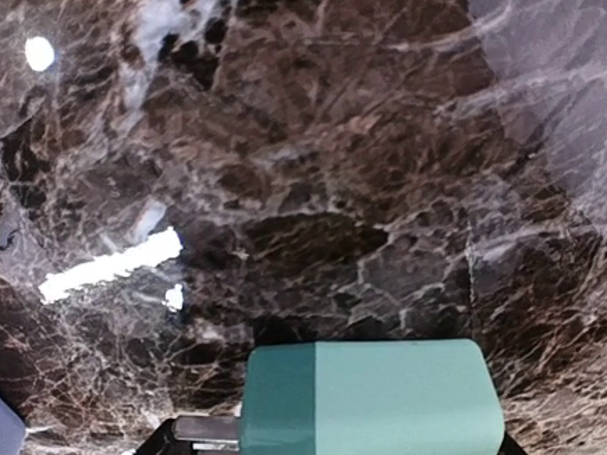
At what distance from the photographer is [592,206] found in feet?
0.248

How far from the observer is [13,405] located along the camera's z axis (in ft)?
0.365

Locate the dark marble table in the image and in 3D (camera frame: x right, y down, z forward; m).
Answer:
(316, 80), at (0.002, -0.021, 0.066)

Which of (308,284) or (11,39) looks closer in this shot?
(11,39)

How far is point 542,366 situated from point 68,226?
0.104 meters

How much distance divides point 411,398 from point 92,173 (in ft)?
0.216

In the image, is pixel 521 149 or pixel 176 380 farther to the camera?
pixel 176 380

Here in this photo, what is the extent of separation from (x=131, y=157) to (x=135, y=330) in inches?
1.50

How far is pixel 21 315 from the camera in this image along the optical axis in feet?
0.304

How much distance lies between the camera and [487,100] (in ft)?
0.220

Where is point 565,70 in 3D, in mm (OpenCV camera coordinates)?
(41, -24, 64)

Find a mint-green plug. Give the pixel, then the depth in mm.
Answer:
[372, 448], 72 mm

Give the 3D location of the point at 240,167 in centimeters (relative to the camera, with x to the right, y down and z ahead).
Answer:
(-1.0, -0.9, 7.4)

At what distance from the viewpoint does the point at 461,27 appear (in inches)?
2.42

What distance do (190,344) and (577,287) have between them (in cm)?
8.0

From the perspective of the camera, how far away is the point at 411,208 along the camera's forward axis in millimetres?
77

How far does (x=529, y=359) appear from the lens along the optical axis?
0.313 feet

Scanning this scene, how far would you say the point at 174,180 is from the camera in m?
0.075
